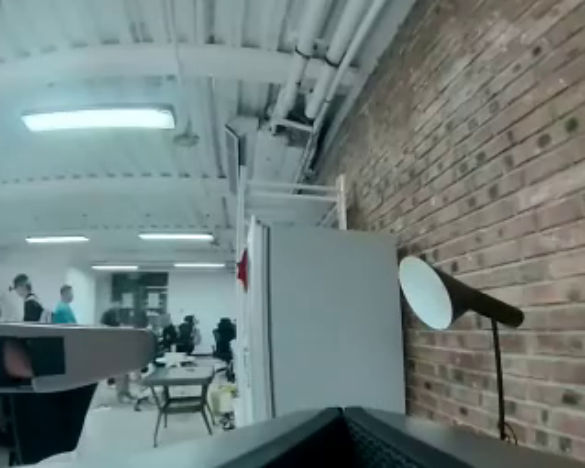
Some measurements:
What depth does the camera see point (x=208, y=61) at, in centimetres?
163.6 centimetres
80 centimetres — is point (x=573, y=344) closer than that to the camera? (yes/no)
Yes
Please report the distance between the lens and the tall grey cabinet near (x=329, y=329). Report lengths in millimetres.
856 millimetres
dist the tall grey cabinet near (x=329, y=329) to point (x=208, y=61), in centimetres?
171.9 centimetres
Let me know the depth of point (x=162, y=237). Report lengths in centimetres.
405.6 centimetres
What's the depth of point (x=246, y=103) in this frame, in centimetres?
223.0 centimetres
